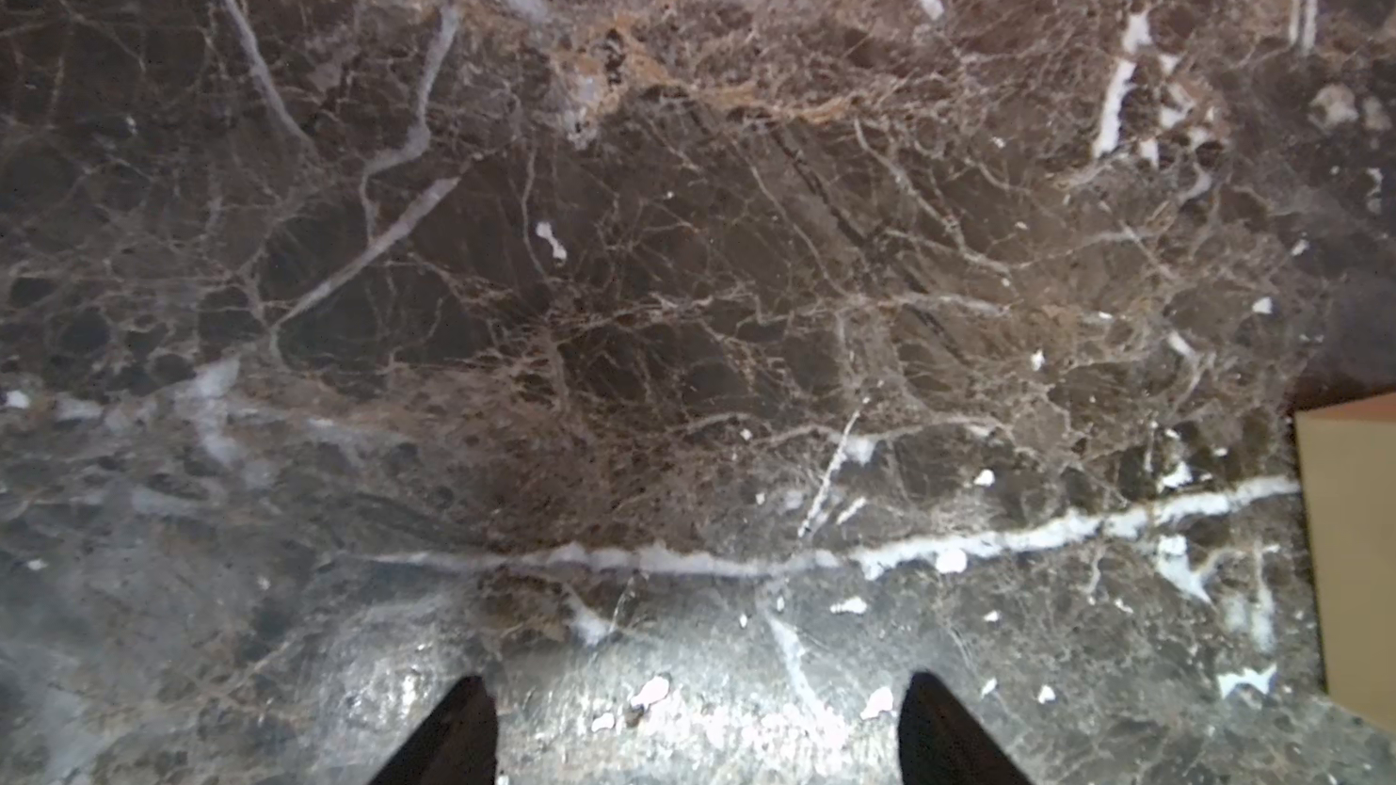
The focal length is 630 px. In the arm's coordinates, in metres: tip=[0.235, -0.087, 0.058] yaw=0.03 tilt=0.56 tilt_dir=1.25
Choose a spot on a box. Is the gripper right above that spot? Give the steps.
Box: at (1370, 450)
Where the gripper would land: (647, 603)
Offset right in the picture ≈ 0.179 m
Offset up in the picture ≈ 0.029 m
Picture right, in the arm's axes = (cos(yaw), sin(yaw)) = (cos(0.03), sin(0.03)) = (1.000, 0.030)
Picture up, in the arm's axes = (-sin(yaw), cos(yaw)) = (-0.030, 1.000)
Move = offset right × picture right + offset up × picture up = 0.179 × (1.000, 0.030) + 0.029 × (-0.030, 1.000) = (0.178, 0.034) m
Target = tip + move = (0.235, -0.087) + (0.178, 0.034) = (0.413, -0.053) m
Length of the move = √(0.178² + 0.034²) = 0.181 m
Lined up (within 0.02 m)? 0.181 ≥ 0.02, so no
